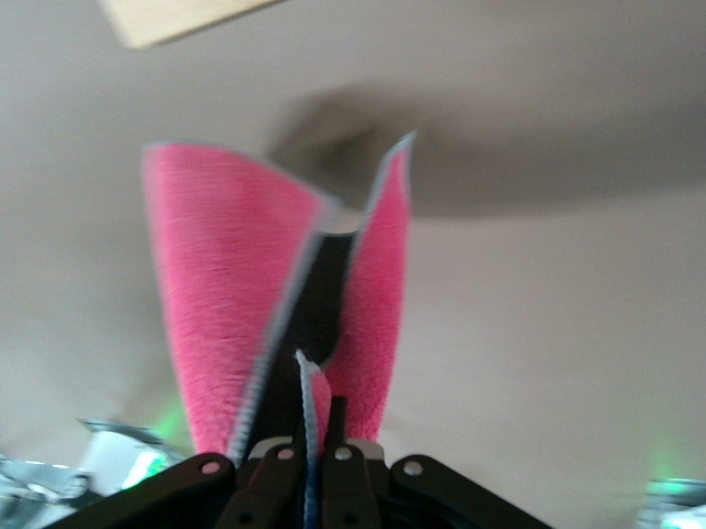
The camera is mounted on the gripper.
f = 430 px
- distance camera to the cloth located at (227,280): 19.5 centimetres
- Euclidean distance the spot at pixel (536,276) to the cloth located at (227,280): 28.2 centimetres
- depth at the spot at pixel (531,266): 36.9 centimetres
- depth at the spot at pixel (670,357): 39.8 centimetres
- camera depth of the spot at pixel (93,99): 36.6 centimetres
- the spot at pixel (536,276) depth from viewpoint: 37.4 centimetres
